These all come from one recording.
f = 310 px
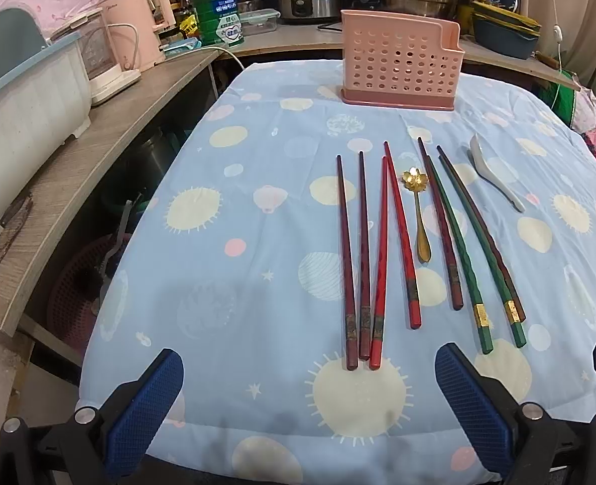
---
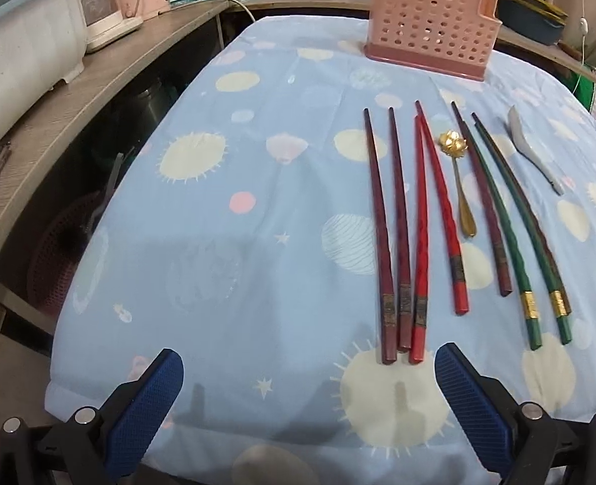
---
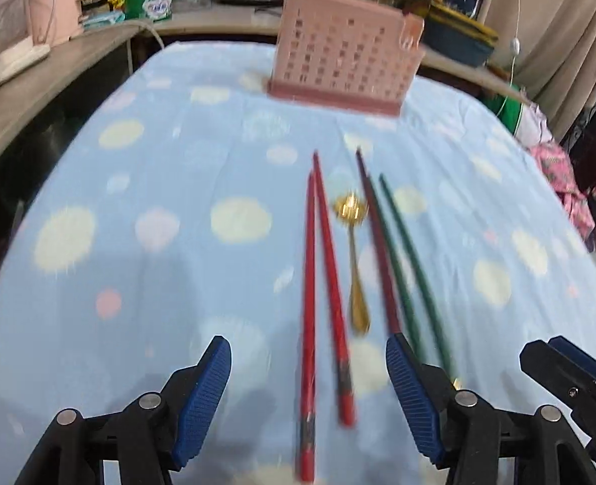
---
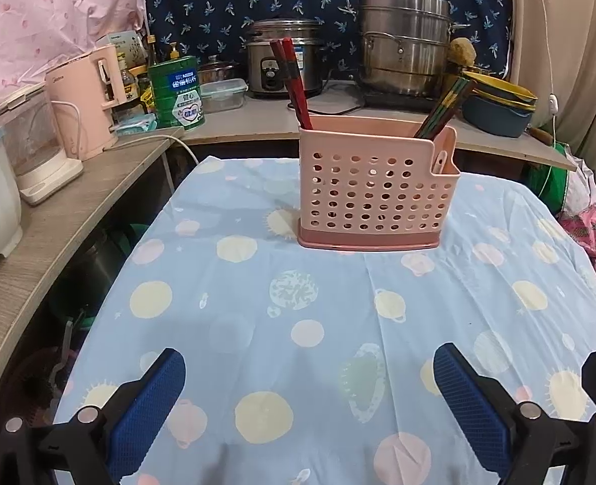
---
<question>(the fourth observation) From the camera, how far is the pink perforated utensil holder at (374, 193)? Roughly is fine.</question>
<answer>32 cm</answer>
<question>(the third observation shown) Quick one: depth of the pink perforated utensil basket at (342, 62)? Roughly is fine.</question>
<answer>32 cm</answer>
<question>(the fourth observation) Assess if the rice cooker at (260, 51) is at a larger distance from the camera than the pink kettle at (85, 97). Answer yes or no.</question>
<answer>yes</answer>
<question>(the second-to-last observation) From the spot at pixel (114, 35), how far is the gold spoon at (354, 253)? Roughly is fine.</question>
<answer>60 cm</answer>
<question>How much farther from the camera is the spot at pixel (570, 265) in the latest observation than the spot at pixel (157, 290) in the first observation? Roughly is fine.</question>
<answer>8 cm</answer>
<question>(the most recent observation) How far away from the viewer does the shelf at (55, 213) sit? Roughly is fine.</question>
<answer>39 cm</answer>
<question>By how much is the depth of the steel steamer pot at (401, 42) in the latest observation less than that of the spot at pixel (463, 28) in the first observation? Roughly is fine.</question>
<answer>14 cm</answer>
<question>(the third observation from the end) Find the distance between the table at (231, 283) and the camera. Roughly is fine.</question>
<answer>18 cm</answer>
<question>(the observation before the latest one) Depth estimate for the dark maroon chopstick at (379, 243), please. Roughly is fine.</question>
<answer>23 cm</answer>
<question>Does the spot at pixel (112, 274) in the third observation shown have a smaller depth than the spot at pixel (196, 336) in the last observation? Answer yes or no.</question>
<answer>yes</answer>
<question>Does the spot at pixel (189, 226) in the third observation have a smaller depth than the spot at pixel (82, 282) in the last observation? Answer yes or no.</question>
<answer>yes</answer>
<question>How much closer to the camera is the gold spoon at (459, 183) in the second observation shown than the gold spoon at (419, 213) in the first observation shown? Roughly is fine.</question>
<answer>5 cm</answer>
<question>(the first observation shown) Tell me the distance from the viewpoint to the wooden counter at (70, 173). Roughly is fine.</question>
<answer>33 cm</answer>
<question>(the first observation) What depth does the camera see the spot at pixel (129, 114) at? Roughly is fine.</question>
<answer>42 cm</answer>
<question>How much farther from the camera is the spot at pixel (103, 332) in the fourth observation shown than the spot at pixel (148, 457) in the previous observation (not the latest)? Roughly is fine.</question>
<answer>22 cm</answer>
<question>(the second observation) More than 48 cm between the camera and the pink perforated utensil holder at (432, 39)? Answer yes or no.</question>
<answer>no</answer>
